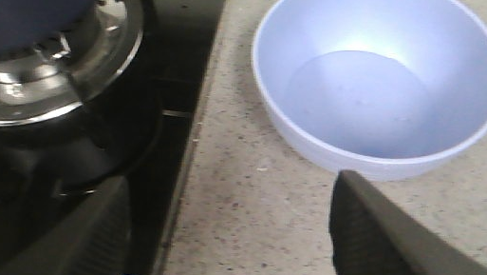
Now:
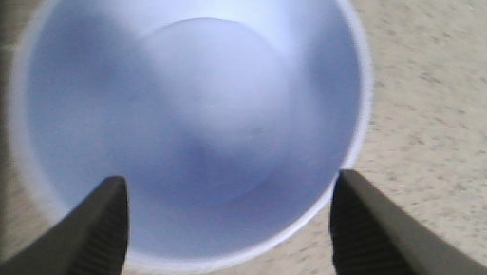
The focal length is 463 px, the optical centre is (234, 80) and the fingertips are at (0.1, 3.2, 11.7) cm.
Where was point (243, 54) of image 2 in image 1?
[392, 80]
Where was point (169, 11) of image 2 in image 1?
[339, 40]
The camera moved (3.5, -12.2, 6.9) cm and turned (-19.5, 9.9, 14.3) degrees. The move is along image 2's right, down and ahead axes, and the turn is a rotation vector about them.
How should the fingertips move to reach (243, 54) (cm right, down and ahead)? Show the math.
Match in image 1: (392, 80)
Lens distortion: small
With the camera's turn undone = (392, 80) rotated by (19.5, -9.9, -14.3) degrees = (290, -111)
Parallax in y = -111 − 54 = -165 px
Pixels from centre = -111 − 80 = -191 px
Depth = (focal length × move down − pixels from centre × move ahead) / parallax = (463 × (-12.2) − (-191) × 6.9) / (-165) = (-5648.6 − (-1317.9)) / (-165) = -4330.7 / (-165) = 26.2 cm
Right of the camera = (x − centre x) × depth / focal length = (243 − 234) × 26.2 / 463 = 0.5 cm
Down from the camera = (y − centre y) × depth / focal length = (54 − 80) × 26.2 / 463 = -1.5 cm
From the fingertips = (right, down, depth) − fingertips = (0.5, -1.5, 26.2) − (0.1, 3.2, 11.7) = (0.4, -4.7, 14.5) cm
Between the fingers? no
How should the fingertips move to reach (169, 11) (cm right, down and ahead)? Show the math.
Match in image 1: (339, 40)
Lens distortion: small
With the camera's turn undone = (339, 40) rotated by (19.5, -9.9, -14.3) degrees = (229, -144)
Parallax in y = -144 − 11 = -155 px
Pixels from centre = -144 − 80 = -224 px
Depth = (focal length × move down − pixels from centre × move ahead) / parallax = (463 × (-12.2) − (-224) × 6.9) / (-155) = (-5648.6 − (-1545.6)) / (-155) = -4103 / (-155) = 26.5 cm
Right of the camera = (x − centre x) × depth / focal length = (169 − 234) × 26.5 / 463 = -3.7 cm
Down from the camera = (y − centre y) × depth / focal length = (11 − 80) × 26.5 / 463 = -3.9 cm
From the fingertips = (right, down, depth) − fingertips = (-3.7, -3.9, 26.5) − (0.1, 3.2, 11.7) = (-3.8, -7.1, 14.8) cm
Between the fingers? no
